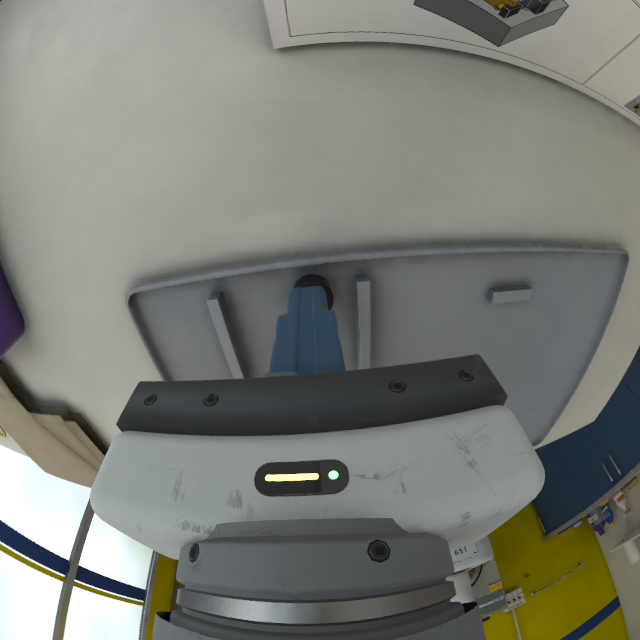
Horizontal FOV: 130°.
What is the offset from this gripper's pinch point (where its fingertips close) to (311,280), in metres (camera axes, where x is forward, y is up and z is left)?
(-0.004, 0.012, -0.002)

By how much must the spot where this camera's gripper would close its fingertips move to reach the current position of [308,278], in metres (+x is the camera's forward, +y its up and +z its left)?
(-0.002, 0.014, 0.000)

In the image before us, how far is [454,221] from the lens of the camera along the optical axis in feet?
0.509

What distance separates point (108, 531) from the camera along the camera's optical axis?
93.4 cm

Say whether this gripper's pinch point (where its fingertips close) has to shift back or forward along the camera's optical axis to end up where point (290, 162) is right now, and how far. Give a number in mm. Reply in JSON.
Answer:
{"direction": "back", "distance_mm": 28}

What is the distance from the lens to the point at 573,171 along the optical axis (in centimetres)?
12.9

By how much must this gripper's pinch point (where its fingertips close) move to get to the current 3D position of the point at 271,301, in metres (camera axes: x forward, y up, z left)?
(0.012, 0.001, 0.024)

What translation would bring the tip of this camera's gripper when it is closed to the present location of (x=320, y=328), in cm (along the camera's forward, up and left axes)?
(-4.4, -1.4, -0.7)

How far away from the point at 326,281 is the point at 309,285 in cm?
1.3

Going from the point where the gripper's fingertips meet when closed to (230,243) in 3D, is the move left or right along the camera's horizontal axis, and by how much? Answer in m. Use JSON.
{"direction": "left", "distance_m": 0.046}

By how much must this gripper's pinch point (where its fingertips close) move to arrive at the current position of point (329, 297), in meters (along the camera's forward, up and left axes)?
(-0.001, 0.003, -0.012)

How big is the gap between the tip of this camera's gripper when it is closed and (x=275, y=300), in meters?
0.024

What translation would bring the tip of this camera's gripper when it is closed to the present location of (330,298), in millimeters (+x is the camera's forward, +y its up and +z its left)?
(-1, 2, -13)

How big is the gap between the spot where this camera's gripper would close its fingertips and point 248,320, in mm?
46

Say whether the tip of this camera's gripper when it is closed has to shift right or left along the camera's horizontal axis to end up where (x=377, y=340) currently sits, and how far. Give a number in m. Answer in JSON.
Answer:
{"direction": "right", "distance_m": 0.048}

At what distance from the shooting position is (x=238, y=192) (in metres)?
0.142

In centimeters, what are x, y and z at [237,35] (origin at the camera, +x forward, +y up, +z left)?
(9.1, 15.4, 4.5)

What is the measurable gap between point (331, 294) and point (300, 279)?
2.1 cm

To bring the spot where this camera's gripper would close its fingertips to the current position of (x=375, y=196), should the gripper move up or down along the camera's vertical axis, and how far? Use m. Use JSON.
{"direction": "up", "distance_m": 0.060}
